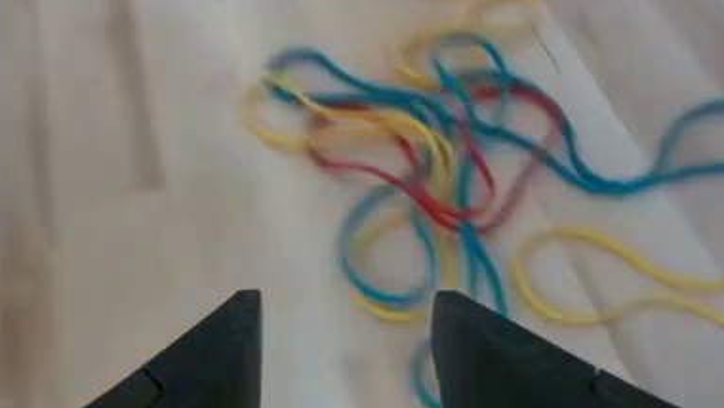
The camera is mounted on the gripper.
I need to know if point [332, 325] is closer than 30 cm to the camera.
yes
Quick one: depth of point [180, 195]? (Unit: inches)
roughly 8.7 in
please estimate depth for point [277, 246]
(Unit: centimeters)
roughly 21.3 cm
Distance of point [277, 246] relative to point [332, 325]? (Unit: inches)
roughly 1.3 in
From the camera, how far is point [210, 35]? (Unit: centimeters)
roughly 26.0 cm
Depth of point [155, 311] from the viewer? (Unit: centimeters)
roughly 19.8 cm
